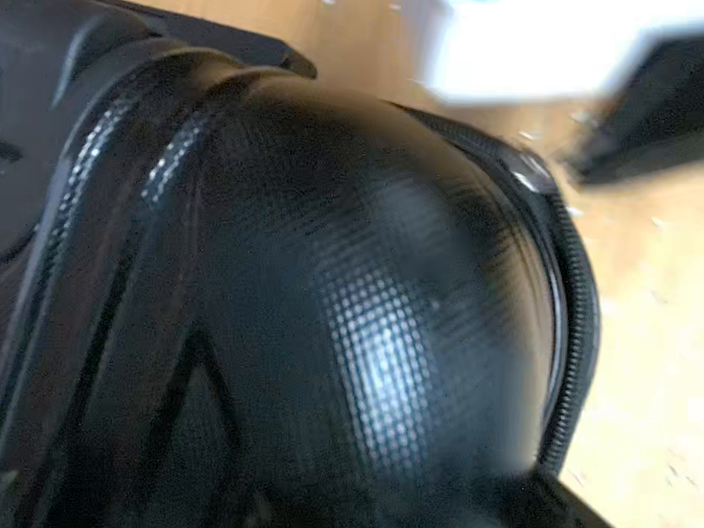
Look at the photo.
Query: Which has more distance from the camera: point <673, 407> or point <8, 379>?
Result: Point <673, 407>.
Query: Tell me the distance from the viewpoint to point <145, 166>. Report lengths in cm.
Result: ~8.8 cm.
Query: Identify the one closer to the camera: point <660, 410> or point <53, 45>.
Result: Point <53, 45>.
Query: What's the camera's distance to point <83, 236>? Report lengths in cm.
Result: ~9.3 cm.
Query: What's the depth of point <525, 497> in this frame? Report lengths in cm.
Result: ~10.2 cm.
